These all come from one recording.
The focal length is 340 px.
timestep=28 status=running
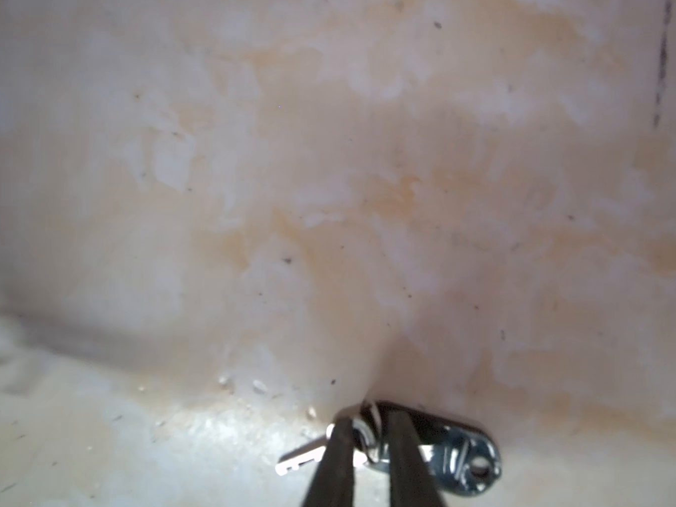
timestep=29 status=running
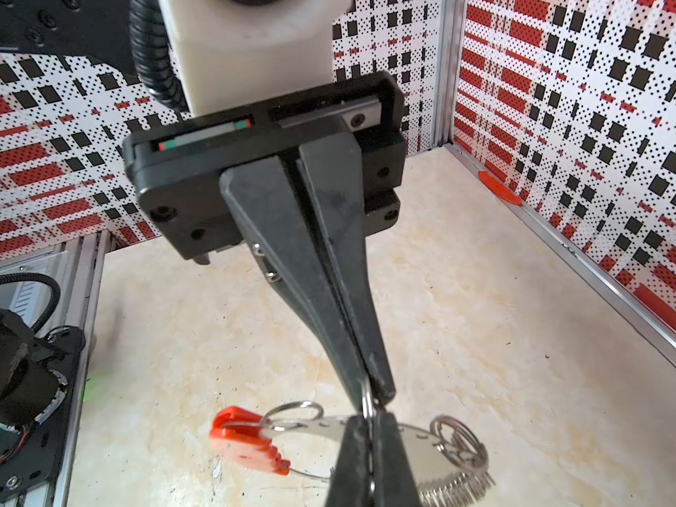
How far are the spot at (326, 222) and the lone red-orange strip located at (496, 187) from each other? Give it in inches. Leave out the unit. 25.3
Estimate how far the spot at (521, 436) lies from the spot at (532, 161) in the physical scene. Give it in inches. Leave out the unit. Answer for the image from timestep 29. 17.5
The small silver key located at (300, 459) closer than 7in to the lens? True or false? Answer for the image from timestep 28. true
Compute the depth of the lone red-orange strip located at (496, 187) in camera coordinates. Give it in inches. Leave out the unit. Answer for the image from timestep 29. 25.6
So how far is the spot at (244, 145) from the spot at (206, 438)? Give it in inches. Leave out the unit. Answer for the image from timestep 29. 15.8
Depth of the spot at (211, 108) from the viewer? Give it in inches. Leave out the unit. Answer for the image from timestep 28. 4.4
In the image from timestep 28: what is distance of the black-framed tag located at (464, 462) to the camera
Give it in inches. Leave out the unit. 4.1
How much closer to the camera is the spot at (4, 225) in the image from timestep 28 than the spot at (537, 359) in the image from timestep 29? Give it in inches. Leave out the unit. 11.2
